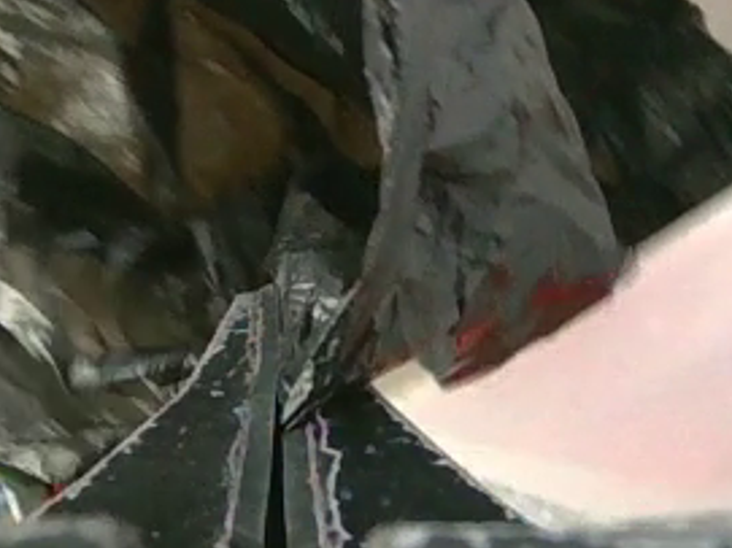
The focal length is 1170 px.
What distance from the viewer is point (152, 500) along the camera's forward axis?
0.271 ft

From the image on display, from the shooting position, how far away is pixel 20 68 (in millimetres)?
282

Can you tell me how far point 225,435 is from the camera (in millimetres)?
96

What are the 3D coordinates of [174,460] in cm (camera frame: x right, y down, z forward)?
(-1.5, 1.4, 9.1)

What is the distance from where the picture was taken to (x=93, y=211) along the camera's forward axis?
0.903 feet

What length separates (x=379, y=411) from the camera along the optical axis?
104 mm

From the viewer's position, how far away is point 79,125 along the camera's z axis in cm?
27.9

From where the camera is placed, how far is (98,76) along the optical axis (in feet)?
0.919

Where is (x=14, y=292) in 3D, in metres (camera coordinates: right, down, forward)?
(-0.081, 0.004, 0.266)

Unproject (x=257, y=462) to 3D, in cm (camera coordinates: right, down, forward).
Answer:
(-0.9, 1.5, 9.2)

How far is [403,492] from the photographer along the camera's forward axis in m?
0.085

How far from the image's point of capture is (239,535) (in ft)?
0.253
